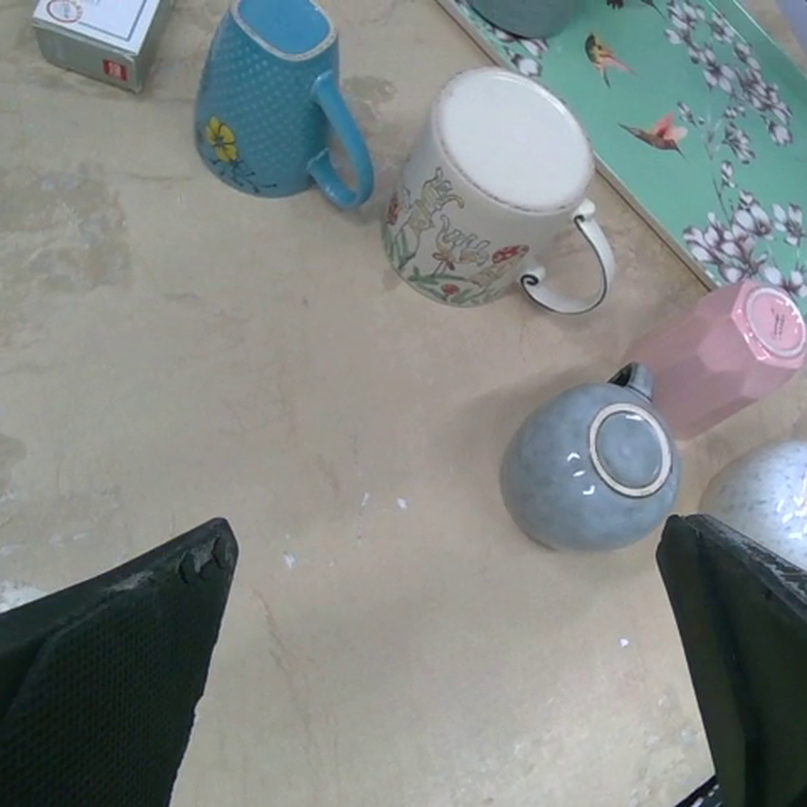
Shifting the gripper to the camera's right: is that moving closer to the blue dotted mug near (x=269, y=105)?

no

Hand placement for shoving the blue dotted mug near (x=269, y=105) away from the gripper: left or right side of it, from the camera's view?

right

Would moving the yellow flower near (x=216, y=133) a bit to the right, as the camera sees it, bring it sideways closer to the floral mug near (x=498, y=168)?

yes

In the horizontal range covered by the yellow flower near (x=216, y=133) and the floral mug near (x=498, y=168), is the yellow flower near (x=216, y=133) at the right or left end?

left

